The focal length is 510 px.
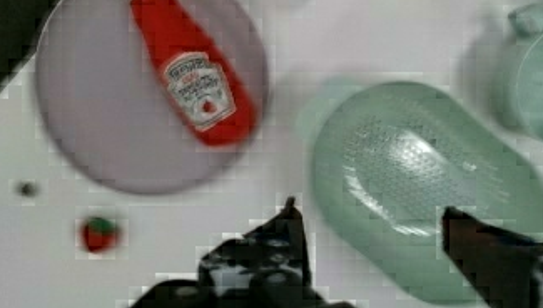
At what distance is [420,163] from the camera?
1.830 feet

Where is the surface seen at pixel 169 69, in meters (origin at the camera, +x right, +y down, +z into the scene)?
(-0.102, -0.084, 0.514)

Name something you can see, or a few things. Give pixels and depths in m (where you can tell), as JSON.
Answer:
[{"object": "plate", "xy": [102, 114]}, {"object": "ketchup bottle", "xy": [191, 64], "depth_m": 0.511}, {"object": "strainer", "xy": [425, 181], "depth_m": 0.557}]

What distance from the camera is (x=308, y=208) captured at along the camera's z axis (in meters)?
0.583

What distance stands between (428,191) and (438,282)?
95 mm

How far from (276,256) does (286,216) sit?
29 mm

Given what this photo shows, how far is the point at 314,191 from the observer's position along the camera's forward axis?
0.560m

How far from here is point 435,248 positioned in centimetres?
55.6

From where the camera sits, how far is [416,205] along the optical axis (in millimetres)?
559

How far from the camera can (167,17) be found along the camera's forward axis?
52.7cm

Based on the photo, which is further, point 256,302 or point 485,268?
point 485,268

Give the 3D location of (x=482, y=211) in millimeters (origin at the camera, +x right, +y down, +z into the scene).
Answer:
(226, 62, 555)

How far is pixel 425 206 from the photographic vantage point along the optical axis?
559 millimetres

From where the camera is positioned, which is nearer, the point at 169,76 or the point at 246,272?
the point at 246,272

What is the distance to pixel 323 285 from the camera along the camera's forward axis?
585mm

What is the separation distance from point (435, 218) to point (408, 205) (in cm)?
3.2
